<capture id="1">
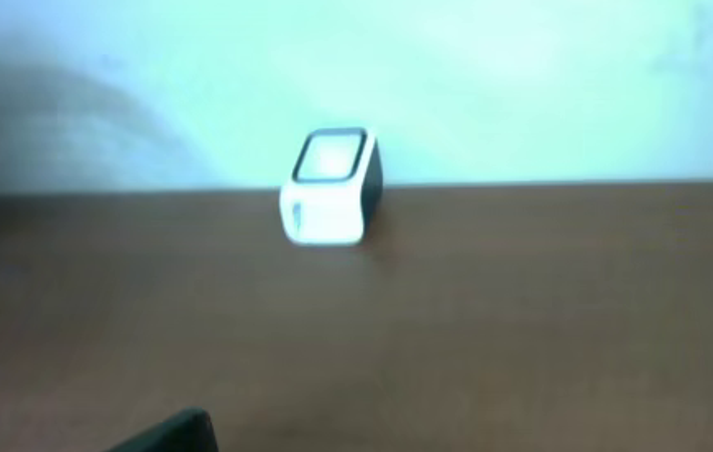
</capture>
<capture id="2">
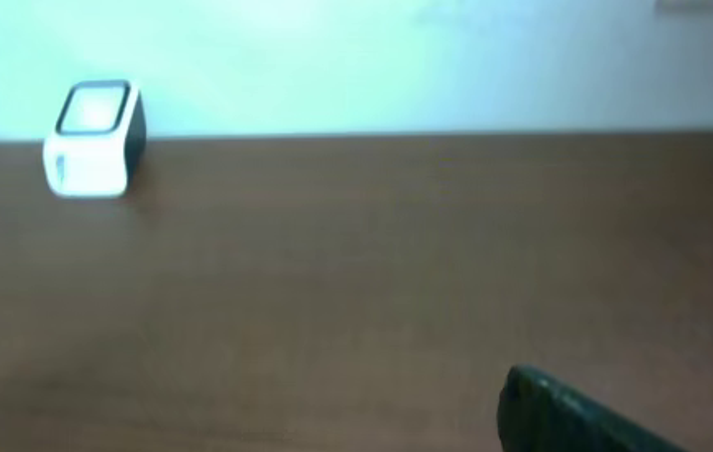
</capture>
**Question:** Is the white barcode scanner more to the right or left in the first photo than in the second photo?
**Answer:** right

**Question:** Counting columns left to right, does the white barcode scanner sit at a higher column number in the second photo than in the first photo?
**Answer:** no

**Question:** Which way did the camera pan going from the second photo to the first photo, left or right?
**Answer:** left

